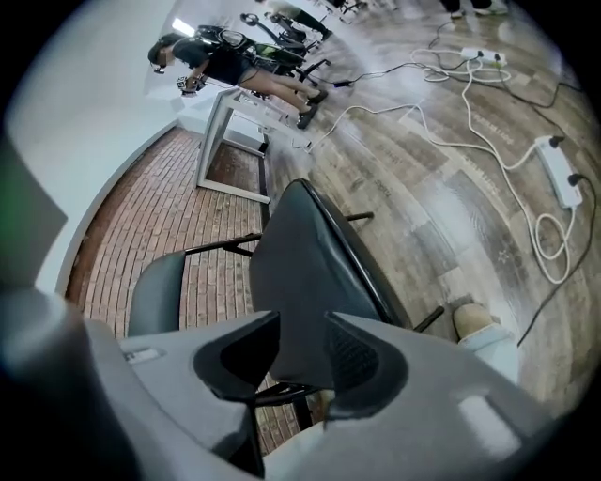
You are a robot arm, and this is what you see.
The actual distance between the surface at (296, 116) and the surface at (226, 124) is close to 92 cm.
The distance between the lens and the surface at (243, 130) is 180 cm.
The range from the camera to the surface at (188, 140) is 127 cm.
